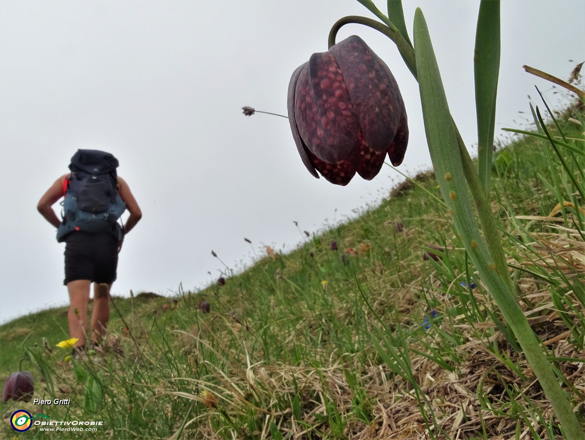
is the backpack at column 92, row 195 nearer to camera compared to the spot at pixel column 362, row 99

no

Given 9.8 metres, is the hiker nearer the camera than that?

yes

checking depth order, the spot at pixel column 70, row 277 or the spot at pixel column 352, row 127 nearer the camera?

the spot at pixel column 352, row 127

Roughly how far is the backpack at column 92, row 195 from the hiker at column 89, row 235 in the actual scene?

0.31 metres

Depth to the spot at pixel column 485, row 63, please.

1.77 metres

